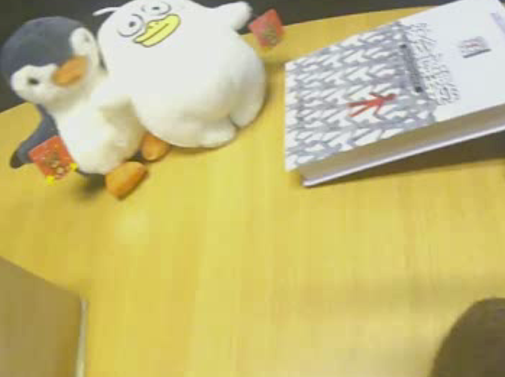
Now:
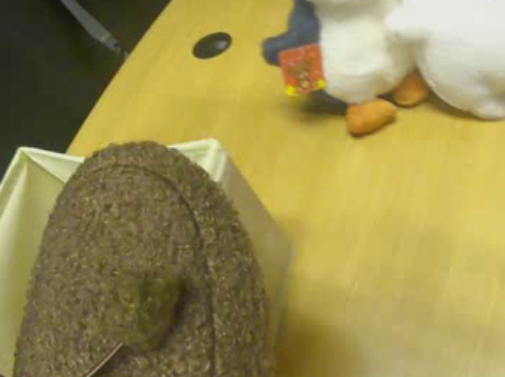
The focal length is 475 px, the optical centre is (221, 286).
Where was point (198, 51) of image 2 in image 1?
[14, 161]
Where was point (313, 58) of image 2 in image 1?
[58, 148]
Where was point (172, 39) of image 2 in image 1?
out of view
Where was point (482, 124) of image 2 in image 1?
[216, 151]
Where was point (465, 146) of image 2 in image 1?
[203, 175]
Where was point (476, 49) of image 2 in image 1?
[167, 95]
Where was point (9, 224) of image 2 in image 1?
out of view
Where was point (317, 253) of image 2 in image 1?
[103, 302]
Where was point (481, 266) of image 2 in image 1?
[226, 271]
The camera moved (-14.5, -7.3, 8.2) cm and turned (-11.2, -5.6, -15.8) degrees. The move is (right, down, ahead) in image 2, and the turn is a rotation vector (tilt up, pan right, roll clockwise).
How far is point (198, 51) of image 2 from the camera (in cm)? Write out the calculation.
Same point in image 1: (14, 161)
Lens distortion: too large to triangulate
Depth by eye ≈ 57.5 cm
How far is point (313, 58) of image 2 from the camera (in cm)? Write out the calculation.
Same point in image 1: (58, 148)
Lens distortion: too large to triangulate
Depth by eye ≈ 35.5 cm
